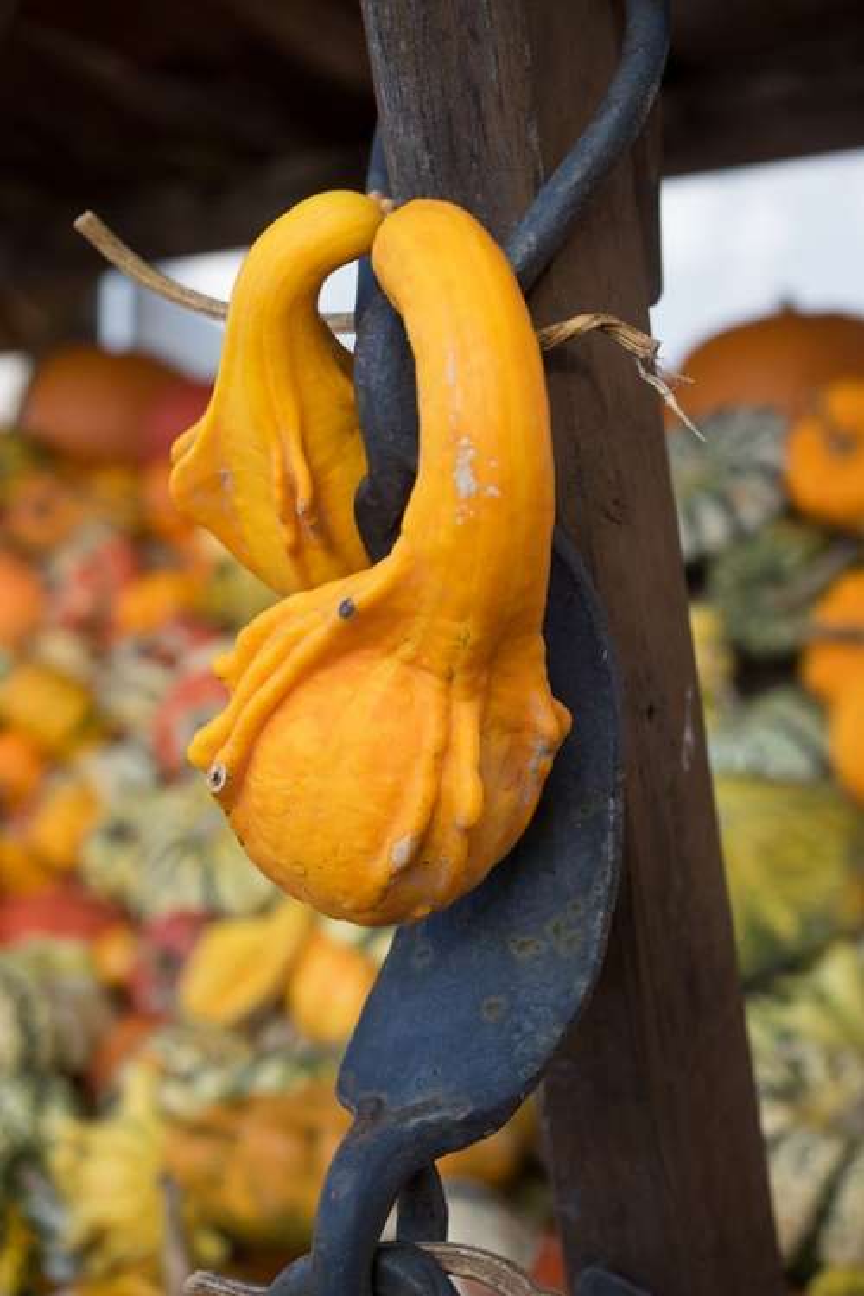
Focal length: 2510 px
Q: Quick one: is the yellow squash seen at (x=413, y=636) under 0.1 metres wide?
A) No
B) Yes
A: B)
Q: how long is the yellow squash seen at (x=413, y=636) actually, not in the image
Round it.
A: 0.2 metres
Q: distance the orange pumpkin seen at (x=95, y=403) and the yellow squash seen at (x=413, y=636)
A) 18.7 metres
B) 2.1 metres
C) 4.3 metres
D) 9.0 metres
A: B)
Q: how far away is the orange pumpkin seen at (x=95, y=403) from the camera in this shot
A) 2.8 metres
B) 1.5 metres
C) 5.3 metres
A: A)
